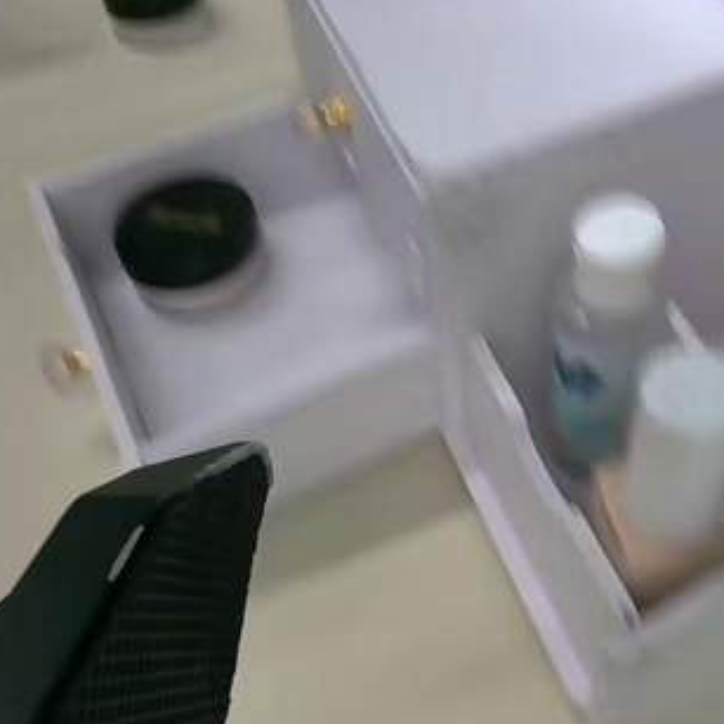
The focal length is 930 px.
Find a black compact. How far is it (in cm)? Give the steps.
Position in the image: (189, 248)
Opposite edges: (119, 259), (258, 231)
Size in the image = √((258 − 119)² + (259 − 231)²) = 142 px
Real size ≈ 4.9 cm
Depth = focal length × real size ÷ size in the image = 930 × 4.9 ÷ 142 = 32.1 cm
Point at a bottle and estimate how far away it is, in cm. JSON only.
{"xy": [614, 312], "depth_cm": 23.0}
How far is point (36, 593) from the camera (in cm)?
6.5
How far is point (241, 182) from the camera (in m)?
0.359
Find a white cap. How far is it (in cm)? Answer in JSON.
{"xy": [692, 418], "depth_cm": 19.1}
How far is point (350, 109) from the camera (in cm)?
28.9
